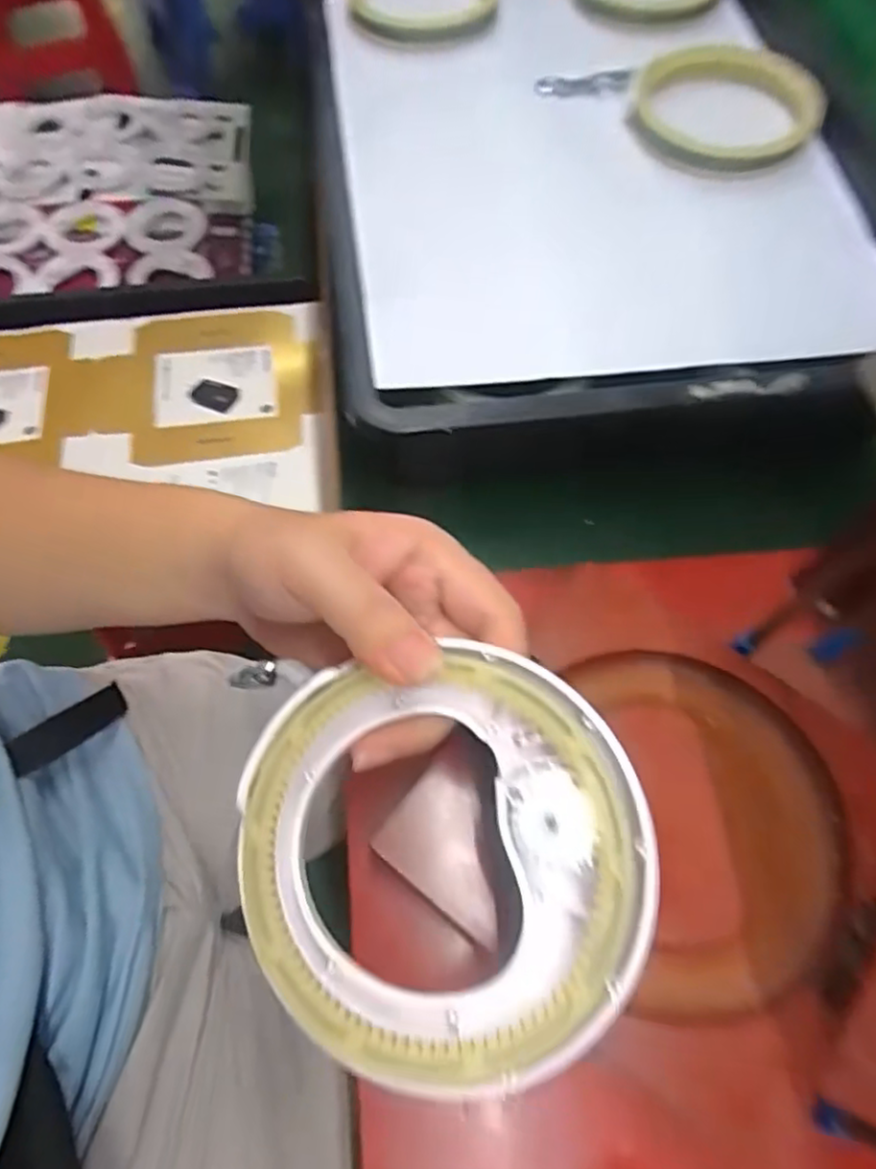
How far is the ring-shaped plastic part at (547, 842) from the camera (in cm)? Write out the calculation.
Opposite edges: (446, 639), (446, 1101)
Actual span: about 14.7 cm
Apparent span = 1101 - 639 = 462 px
Focal length: about 680 px
Distance = focal length * actual span / apparent span = 680 * 14.7 / 462 = 21.6 cm
